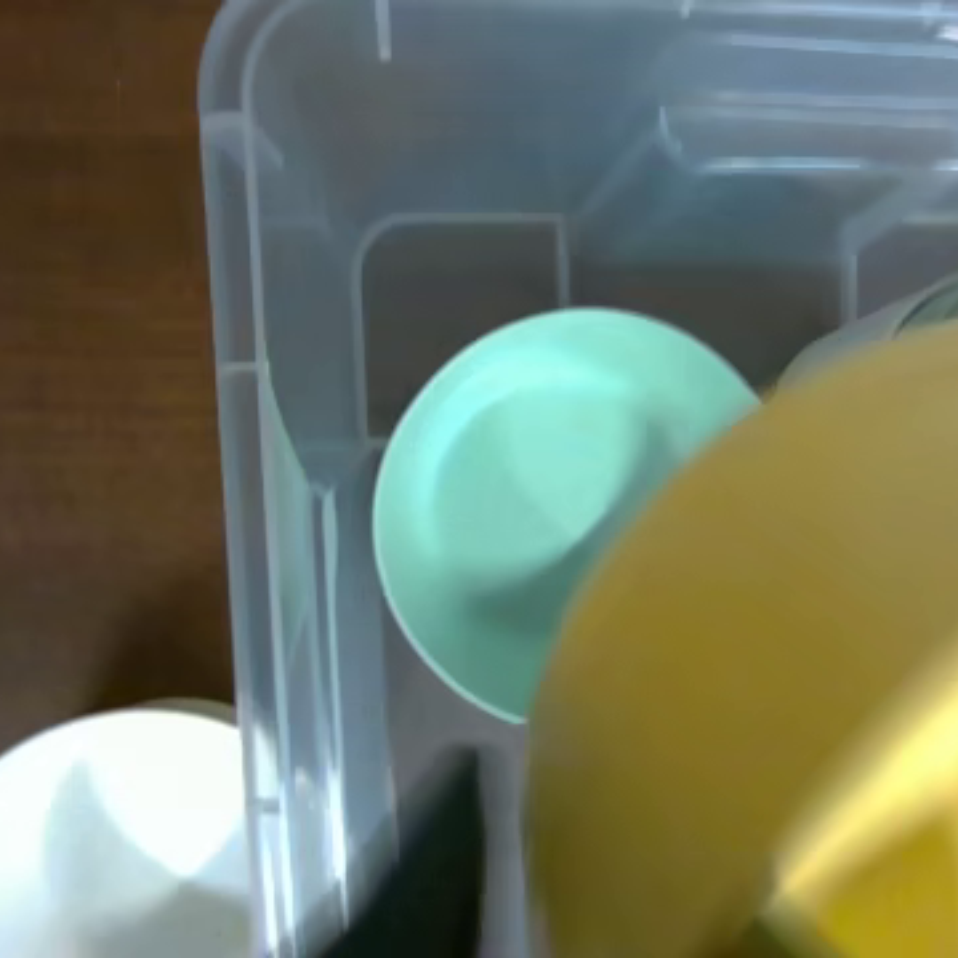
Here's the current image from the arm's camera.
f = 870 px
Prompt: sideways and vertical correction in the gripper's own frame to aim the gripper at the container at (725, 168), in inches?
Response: The alignment correction needed for the container at (725, 168) in the gripper's frame is 1.8 in to the right and 1.7 in up.

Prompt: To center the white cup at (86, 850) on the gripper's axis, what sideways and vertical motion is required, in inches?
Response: To line the gripper up with the white cup at (86, 850) in its own frame, it should move 6.1 in to the left and 6.3 in down.

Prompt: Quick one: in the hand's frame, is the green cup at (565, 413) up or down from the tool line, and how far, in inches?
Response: The up/down offset of the green cup at (565, 413) from the tool axis, in gripper coordinates, is 1.3 in down.

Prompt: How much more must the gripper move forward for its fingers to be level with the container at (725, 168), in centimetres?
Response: To be level with the container at (725, 168), the gripper must still advance 19.4 cm.

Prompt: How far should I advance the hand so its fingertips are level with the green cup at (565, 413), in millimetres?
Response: The forward offset of the green cup at (565, 413) from the gripper's fingertips along the gripper's pointing direction is 193 mm.

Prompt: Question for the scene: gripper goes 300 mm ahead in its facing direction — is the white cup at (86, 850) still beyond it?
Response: no

